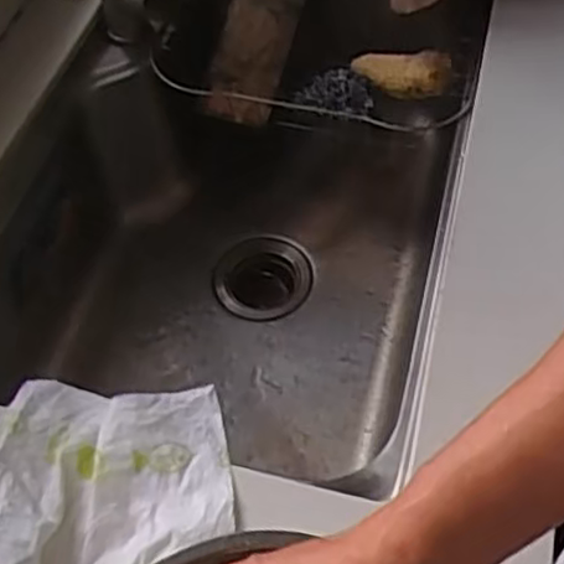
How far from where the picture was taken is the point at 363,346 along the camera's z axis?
85.7 cm

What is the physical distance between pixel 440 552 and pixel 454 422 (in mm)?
262

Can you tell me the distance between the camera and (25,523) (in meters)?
0.515

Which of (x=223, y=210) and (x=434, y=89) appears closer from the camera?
(x=434, y=89)

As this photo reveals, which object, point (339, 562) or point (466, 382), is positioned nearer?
point (339, 562)

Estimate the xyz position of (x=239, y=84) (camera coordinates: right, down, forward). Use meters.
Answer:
(-0.045, -0.211, 0.889)

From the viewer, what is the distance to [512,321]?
0.676m

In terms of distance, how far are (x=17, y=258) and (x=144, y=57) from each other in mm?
244

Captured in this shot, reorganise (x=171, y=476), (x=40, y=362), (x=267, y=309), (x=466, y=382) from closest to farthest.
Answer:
1. (x=171, y=476)
2. (x=466, y=382)
3. (x=40, y=362)
4. (x=267, y=309)

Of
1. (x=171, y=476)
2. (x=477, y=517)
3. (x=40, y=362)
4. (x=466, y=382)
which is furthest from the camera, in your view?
(x=40, y=362)

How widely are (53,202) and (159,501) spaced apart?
38.2cm

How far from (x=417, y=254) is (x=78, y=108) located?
0.386 meters

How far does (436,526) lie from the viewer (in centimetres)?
35.2

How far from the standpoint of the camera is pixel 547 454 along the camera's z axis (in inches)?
13.69

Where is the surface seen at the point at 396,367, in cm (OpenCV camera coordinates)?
(11.5, 8.6, 84.2)

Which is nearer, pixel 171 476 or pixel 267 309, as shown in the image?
pixel 171 476

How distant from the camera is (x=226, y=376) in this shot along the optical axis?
0.847m

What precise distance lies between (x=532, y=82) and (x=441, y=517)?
570mm

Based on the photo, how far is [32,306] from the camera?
0.789m

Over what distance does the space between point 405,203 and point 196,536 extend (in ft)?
1.721

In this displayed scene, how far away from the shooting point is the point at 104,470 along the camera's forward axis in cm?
55.4

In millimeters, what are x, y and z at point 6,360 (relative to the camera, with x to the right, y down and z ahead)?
(-239, 67, 734)

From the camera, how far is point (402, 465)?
0.560 metres
